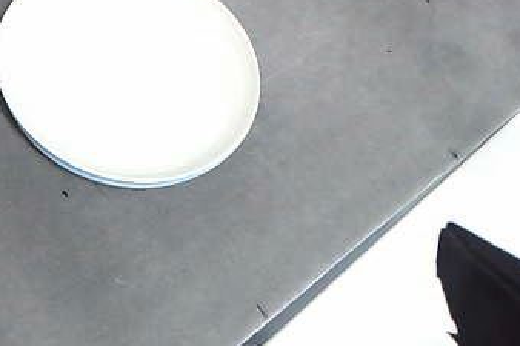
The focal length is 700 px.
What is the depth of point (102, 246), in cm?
48.2
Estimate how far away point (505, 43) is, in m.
0.655
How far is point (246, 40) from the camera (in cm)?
57.7
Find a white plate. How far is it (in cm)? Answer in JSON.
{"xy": [128, 71], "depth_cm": 54.3}
